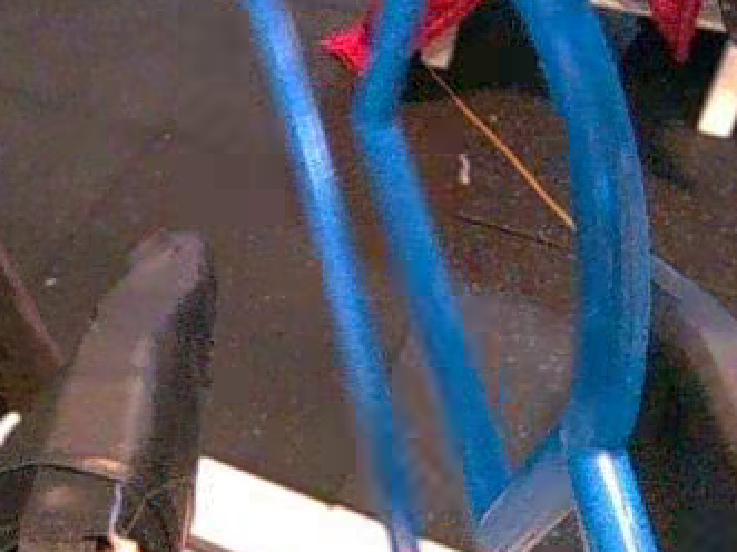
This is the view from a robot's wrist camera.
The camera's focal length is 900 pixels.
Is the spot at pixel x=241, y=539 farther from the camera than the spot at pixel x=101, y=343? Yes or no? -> Yes
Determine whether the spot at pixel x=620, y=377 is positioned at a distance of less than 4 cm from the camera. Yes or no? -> No
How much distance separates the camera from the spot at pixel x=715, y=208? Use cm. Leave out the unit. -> 123.2
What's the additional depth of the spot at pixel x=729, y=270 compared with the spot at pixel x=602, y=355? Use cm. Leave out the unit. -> 108.5
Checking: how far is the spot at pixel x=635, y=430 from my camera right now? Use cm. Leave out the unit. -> 8.5
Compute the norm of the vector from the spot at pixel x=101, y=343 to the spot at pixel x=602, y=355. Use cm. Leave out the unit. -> 4.3
